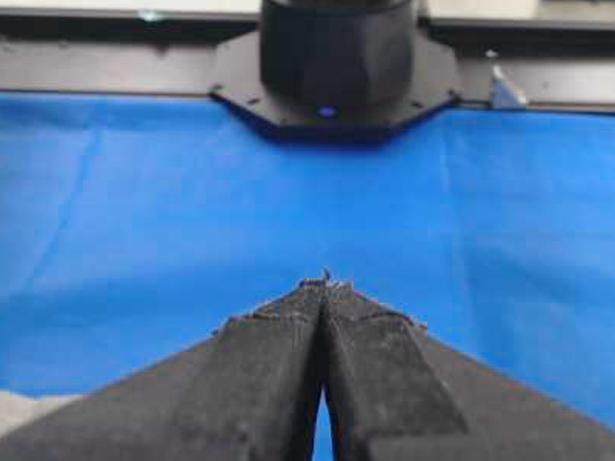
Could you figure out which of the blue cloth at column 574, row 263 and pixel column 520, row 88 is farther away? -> Pixel column 520, row 88.
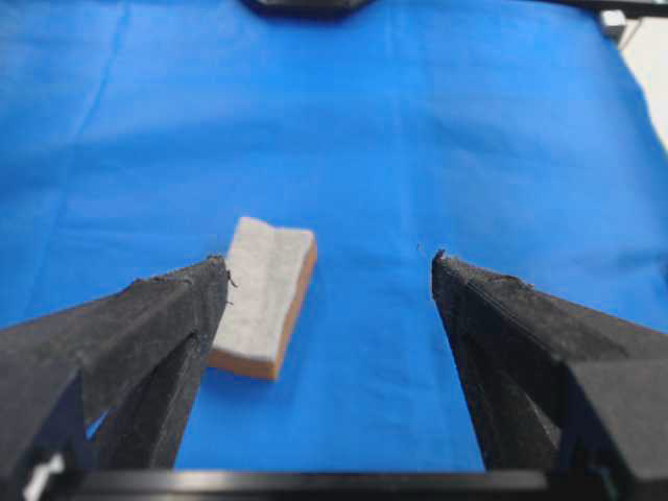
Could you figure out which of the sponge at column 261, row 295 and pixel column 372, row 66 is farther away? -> Pixel column 372, row 66.
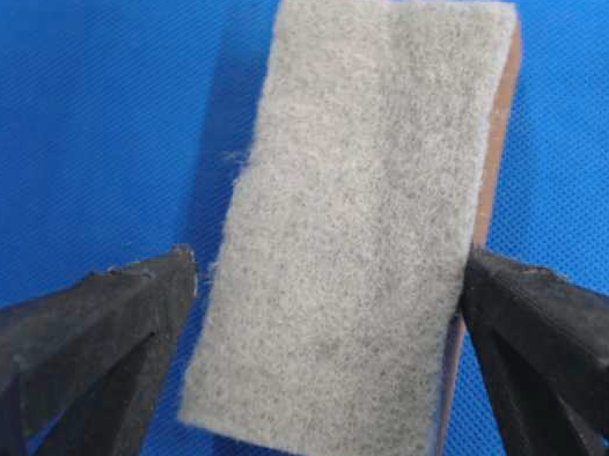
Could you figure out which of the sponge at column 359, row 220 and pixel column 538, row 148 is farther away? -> Pixel column 538, row 148.
